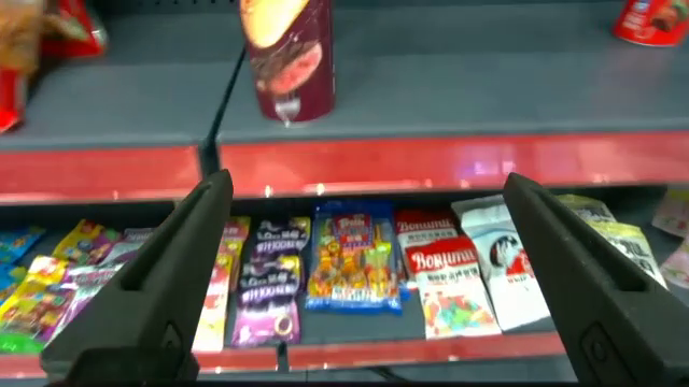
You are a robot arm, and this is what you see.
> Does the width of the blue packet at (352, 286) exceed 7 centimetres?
Yep.
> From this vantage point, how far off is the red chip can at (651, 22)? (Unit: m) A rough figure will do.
Somewhere near 0.37 metres.
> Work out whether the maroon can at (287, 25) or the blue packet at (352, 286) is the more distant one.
I'd go with the blue packet.
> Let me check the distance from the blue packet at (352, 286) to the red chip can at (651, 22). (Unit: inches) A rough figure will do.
Looks like 20 inches.
